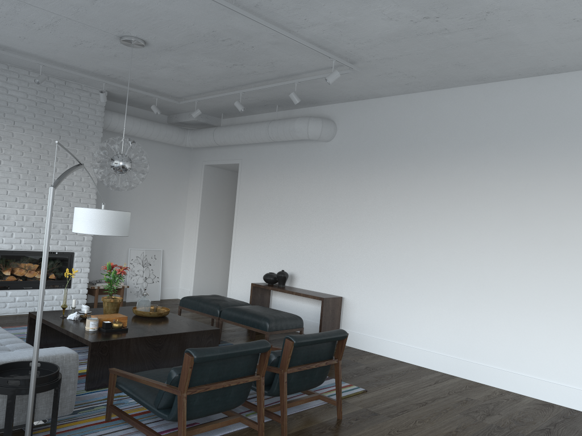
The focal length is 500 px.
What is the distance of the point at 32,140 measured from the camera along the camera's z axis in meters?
6.68

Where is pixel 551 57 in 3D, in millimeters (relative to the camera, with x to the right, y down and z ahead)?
(2382, -1476, 4618)

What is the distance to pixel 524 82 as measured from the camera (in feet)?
17.2

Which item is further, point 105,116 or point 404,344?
point 105,116

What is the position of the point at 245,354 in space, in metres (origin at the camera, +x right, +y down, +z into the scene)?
(-0.29, 0.86, 3.16)

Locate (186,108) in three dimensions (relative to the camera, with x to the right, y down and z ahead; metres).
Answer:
(-1.67, -1.76, 8.07)

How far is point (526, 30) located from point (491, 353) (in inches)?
125

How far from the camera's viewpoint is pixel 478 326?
5.37 m

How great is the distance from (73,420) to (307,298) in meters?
4.01

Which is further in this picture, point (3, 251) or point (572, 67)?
point (3, 251)

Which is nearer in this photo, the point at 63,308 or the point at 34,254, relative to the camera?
the point at 63,308

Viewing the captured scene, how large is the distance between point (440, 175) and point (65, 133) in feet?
16.5

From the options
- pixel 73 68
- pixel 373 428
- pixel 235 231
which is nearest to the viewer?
pixel 373 428

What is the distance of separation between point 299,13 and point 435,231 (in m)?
2.94

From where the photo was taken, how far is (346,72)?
533 cm

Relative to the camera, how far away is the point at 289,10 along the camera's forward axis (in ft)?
13.5

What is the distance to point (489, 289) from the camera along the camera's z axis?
5.33 meters

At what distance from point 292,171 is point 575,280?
3.97 metres

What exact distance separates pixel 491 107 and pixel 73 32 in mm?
4442

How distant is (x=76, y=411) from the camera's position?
3588 millimetres

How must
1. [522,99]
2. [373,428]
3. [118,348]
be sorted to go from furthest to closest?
[522,99] > [118,348] > [373,428]

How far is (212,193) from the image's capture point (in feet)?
29.8

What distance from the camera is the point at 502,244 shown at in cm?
527
